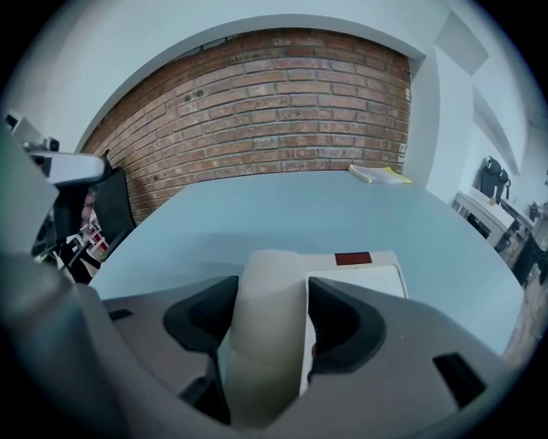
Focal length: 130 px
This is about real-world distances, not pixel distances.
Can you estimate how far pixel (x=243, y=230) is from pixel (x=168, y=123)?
736 mm
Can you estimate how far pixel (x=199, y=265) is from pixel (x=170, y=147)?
720 mm
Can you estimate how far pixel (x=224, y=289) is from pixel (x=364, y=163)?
776 mm
